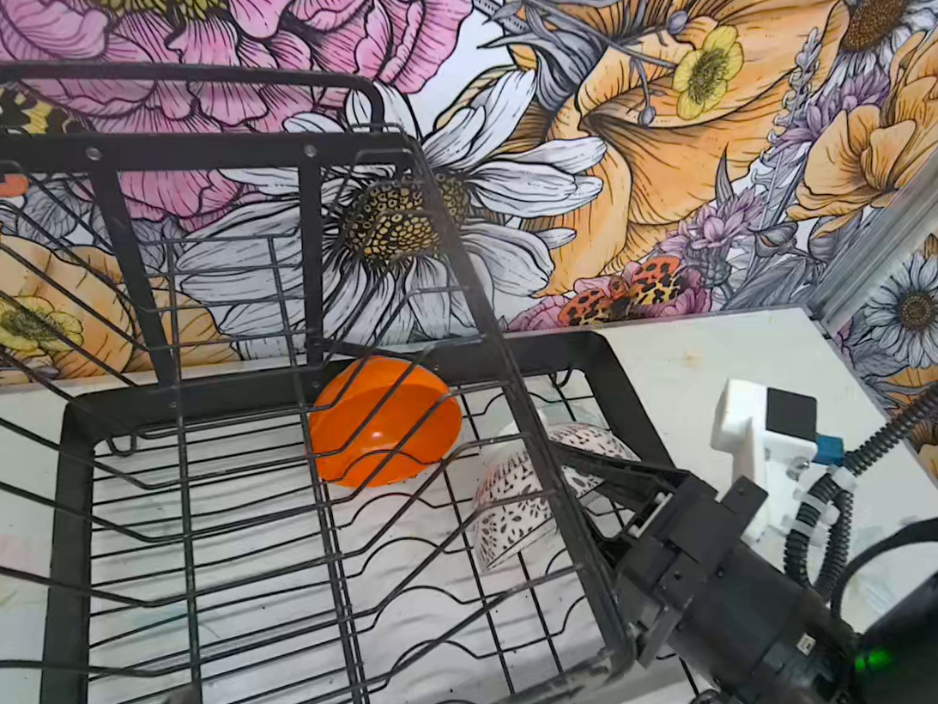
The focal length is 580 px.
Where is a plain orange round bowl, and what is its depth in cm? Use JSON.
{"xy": [362, 421], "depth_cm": 40.6}
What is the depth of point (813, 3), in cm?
42.8
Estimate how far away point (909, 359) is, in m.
0.684
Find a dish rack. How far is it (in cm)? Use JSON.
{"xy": [425, 643], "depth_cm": 40.1}
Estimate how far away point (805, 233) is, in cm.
64.7
